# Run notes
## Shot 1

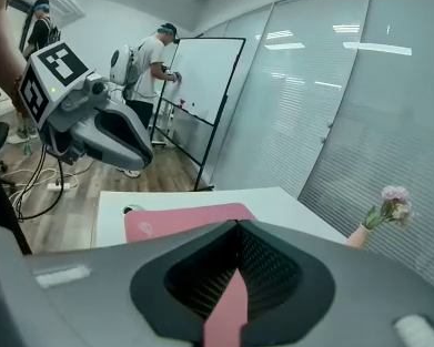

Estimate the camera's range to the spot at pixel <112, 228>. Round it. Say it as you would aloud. Thirty-nine centimetres.
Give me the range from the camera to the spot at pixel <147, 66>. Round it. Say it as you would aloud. One hundred forty-three centimetres.
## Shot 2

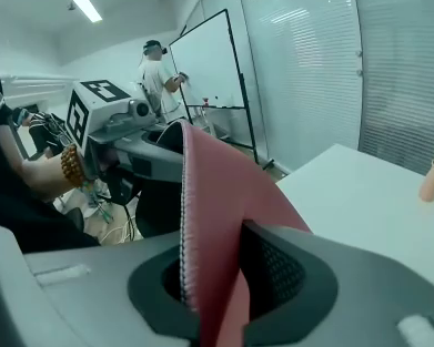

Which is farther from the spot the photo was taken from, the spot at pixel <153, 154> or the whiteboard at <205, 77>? The whiteboard at <205, 77>.
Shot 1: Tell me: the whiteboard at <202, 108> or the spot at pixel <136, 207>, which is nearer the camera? The spot at pixel <136, 207>.
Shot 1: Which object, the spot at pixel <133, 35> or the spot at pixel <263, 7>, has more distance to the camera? The spot at pixel <133, 35>.
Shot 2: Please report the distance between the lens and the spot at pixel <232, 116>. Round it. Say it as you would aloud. Two hundred twenty-six centimetres.
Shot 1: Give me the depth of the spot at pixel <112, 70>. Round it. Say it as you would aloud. One hundred thirty-five centimetres.
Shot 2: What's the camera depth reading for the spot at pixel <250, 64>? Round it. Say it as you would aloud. One hundred forty-five centimetres.
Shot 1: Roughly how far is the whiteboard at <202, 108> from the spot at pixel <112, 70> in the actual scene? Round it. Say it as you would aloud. One hundred centimetres.
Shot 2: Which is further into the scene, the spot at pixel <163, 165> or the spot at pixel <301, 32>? The spot at pixel <301, 32>.
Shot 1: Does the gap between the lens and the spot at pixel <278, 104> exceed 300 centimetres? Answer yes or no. No.
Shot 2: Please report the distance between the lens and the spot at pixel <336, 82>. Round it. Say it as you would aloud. Seventy-six centimetres.
